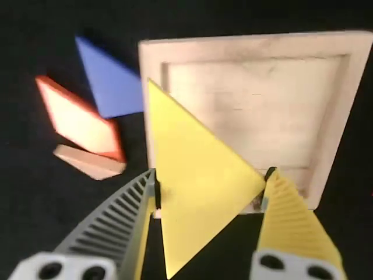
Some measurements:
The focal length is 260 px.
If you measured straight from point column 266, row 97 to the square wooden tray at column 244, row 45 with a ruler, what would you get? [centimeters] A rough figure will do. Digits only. 4
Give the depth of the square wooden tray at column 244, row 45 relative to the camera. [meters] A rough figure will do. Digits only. 0.14
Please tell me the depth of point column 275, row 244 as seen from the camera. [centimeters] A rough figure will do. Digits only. 8
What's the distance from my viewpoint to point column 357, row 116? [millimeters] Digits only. 159
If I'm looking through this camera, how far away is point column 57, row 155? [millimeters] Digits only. 172
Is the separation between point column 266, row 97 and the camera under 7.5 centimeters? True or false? False
